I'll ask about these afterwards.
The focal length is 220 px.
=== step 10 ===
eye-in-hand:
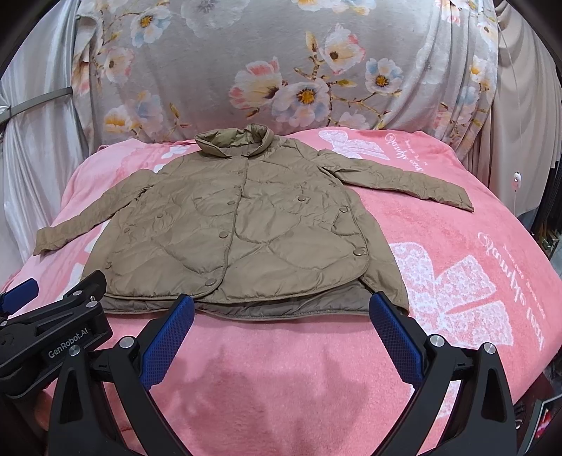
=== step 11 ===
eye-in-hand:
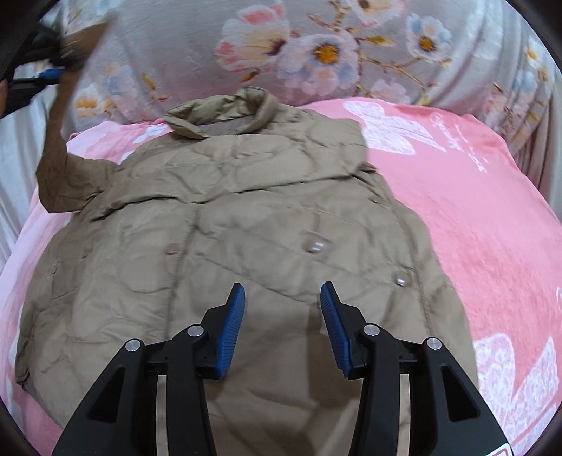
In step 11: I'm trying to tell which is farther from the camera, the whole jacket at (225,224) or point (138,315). The whole jacket at (225,224)
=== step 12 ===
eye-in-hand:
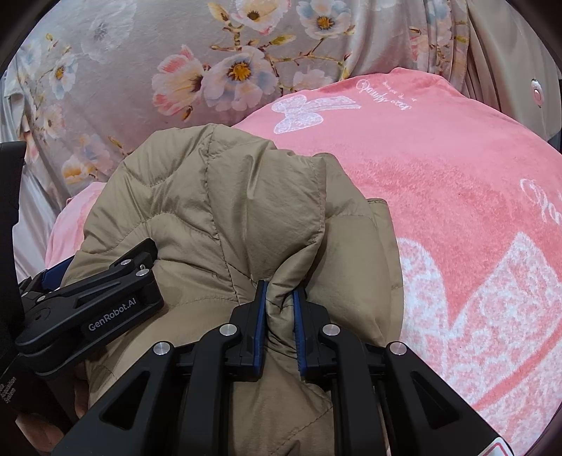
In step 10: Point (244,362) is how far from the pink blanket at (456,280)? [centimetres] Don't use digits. Thirty-two centimetres
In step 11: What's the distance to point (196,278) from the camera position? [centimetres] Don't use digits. Fifteen centimetres
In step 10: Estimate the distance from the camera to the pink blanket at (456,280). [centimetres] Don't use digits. Twenty-five centimetres
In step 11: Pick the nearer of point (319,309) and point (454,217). Point (319,309)
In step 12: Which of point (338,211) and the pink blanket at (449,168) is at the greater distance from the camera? The pink blanket at (449,168)
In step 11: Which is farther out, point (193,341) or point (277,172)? Point (277,172)
